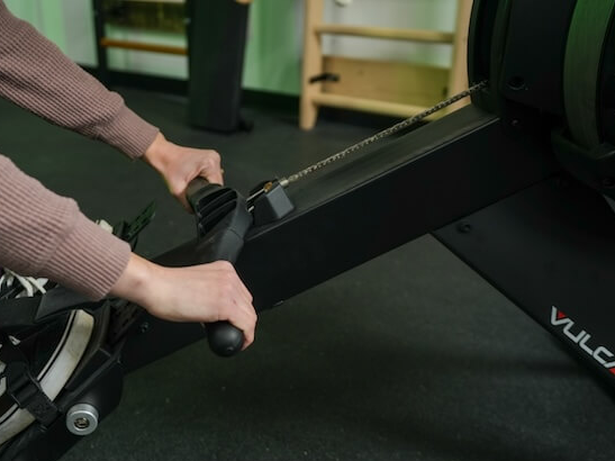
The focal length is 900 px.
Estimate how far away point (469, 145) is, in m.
1.010
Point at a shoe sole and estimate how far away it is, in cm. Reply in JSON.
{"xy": [47, 386], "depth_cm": 101.6}
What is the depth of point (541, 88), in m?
0.961
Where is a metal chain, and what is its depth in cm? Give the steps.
Pixel: (382, 134)
Endpoints: (279, 183), (486, 82)
Span in the image = sqrt((486 - 279)^2 + (183 - 82)^2) = 230 px
Real span ≈ 27.3 cm
Distance from the camera = focal length * real span / span in the image = 900 * 27.3 / 230 = 106.8 cm
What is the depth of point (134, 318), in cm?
102.2
